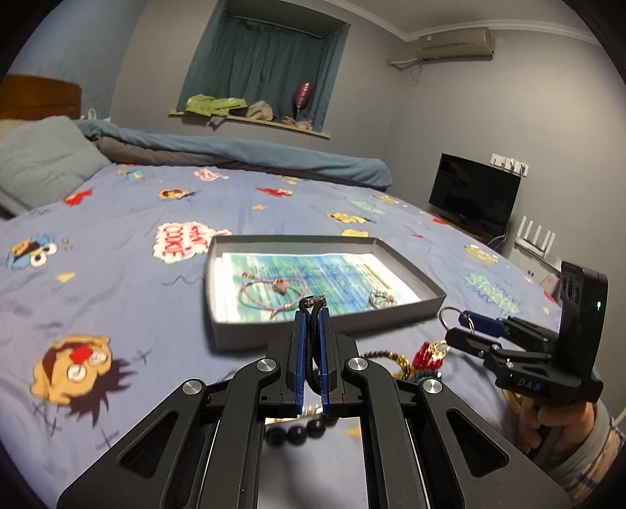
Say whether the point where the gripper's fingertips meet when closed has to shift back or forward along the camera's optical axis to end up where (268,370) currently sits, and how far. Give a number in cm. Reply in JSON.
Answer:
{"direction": "back", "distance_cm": 5.8}

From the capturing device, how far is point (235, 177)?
2.962ft

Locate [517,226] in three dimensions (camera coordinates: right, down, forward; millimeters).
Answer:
(1342, -216, 1150)

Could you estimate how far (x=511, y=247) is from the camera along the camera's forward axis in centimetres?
119.2

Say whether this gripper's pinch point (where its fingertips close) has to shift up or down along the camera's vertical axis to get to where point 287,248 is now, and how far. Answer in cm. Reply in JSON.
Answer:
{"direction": "up", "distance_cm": 5.2}

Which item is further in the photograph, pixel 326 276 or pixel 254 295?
pixel 326 276

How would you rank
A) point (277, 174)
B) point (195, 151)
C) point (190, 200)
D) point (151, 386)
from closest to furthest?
point (151, 386) → point (190, 200) → point (195, 151) → point (277, 174)

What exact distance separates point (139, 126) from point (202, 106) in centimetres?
63.8

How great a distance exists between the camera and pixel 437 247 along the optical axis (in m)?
0.614

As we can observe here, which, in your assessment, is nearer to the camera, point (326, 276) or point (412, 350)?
point (412, 350)

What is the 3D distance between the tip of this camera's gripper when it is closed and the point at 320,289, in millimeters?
194

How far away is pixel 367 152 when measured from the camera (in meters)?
2.515

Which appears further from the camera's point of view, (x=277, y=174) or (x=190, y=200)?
(x=277, y=174)

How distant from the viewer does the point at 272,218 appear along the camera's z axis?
21.65 inches

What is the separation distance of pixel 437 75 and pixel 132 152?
8.707 feet

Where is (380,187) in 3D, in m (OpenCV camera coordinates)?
(0.404, -0.431, 1.363)

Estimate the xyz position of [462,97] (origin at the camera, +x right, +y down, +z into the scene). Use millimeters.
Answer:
(1333, -1447, 1486)

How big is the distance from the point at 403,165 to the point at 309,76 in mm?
1577

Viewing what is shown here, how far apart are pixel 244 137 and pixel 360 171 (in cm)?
133.0

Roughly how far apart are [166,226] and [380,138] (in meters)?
2.699

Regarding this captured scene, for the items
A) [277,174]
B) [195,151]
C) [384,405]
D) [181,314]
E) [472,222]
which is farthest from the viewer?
[472,222]

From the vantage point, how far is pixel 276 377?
7.3 centimetres

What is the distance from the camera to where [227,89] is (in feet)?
7.019

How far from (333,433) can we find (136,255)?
0.334 meters

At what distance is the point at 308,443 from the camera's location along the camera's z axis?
0.133m

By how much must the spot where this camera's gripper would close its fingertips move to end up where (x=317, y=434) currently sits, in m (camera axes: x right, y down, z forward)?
(0.003, 0.089, 0.008)

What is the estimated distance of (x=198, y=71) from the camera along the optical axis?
1562mm
